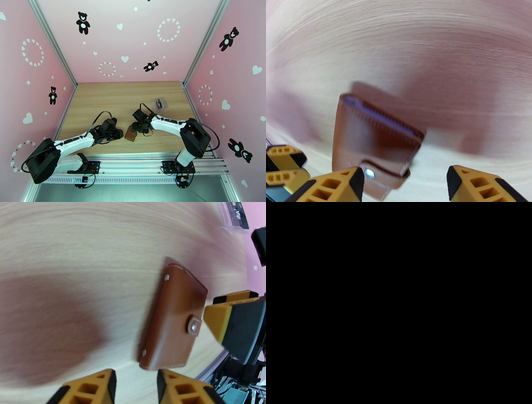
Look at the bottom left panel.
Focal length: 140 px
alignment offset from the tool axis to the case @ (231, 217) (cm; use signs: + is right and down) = (23.8, -18.0)
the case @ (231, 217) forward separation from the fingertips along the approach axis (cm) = 23.5
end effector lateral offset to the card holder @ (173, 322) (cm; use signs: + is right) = 3.5
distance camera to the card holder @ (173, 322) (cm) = 13.0
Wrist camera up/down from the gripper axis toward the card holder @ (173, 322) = up
